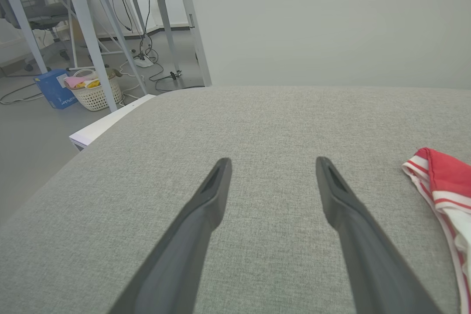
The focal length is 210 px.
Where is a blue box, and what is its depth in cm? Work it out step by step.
Pixel: (53, 87)
Edges: (48, 71), (64, 108)
Size in the image = √((64 − 48)² + (108 − 71)²) = 40 px
True size ≈ 22.6 cm
Depth = focal length × true size ÷ size in the image = 210 × 22.6 ÷ 40 = 118.7 cm
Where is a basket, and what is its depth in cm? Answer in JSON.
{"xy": [93, 85], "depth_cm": 115.1}
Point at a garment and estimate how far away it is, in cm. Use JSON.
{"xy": [465, 196], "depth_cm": 16.5}
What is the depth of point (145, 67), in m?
1.788
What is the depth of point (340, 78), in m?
0.607
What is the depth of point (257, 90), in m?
0.400
